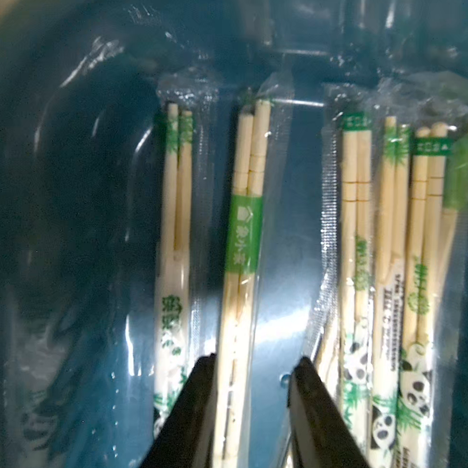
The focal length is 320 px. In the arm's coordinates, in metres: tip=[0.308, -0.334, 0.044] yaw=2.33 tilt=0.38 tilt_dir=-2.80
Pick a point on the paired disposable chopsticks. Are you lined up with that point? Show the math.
Paired disposable chopsticks: pixel (244, 232)
Spot straight below the gripper: (236, 329)
Error right in the picture ≈ 0.003 m
Error up in the picture ≈ 0.034 m
Picture right, in the arm's axes = (cos(yaw), sin(yaw)) = (cos(2.33), sin(2.33)) = (-0.688, 0.725)
Picture up, in the arm's axes = (-sin(yaw), cos(yaw)) = (-0.725, -0.688)
Move = error right × picture right + error up × picture up = 0.003 × (-0.688, 0.725) + 0.034 × (-0.725, -0.688) = (-0.027, -0.021) m
New position = tip + move = (0.308, -0.334) + (-0.027, -0.021) = (0.281, -0.355) m
Length of the move = √((-0.027)² + (-0.021)²) = 0.034 m
Lined up (within 0.02 m)? 0.034 ≥ 0.02, so no
